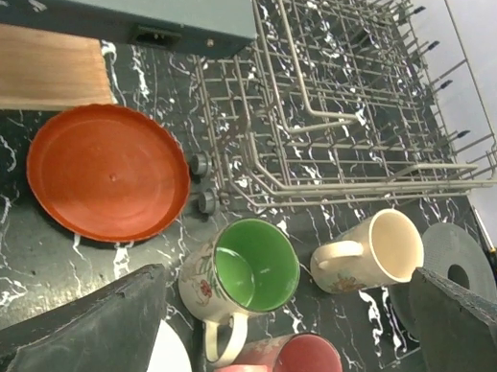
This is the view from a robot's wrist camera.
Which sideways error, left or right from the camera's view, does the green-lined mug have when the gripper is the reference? Left.
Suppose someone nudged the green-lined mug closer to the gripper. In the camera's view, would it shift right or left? Right.
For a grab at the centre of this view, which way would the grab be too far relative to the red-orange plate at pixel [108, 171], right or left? Right.
